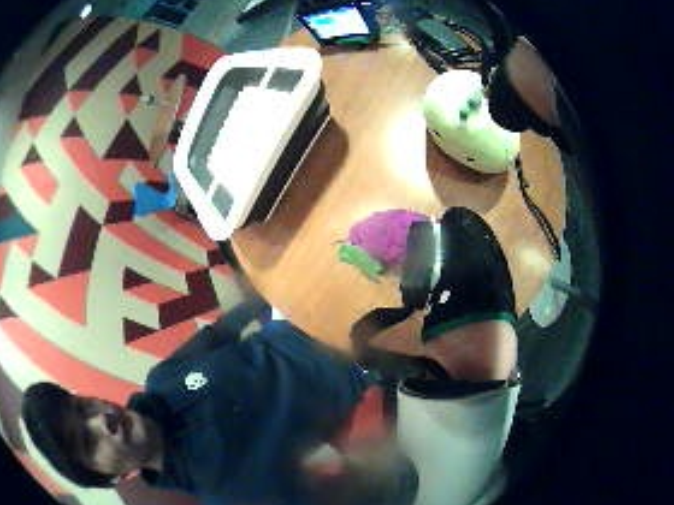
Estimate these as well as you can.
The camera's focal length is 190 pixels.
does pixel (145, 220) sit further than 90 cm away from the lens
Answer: Yes
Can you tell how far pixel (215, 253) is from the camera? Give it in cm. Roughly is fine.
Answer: 191 cm.
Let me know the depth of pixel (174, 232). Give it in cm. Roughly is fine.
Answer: 162 cm.
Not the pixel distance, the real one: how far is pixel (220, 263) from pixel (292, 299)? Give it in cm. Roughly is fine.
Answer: The distance is about 196 cm.
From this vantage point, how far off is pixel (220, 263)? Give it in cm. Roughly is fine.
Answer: Maybe 186 cm.
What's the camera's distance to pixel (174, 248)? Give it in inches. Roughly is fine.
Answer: 58 in.
